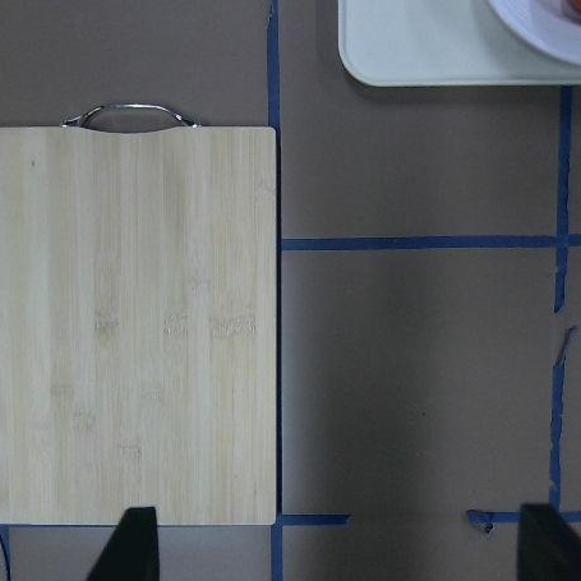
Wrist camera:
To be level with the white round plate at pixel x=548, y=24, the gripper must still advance 12.6 inches.
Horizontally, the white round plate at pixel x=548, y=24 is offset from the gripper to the right.
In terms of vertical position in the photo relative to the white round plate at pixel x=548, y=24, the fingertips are further down.
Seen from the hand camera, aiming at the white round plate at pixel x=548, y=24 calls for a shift up.
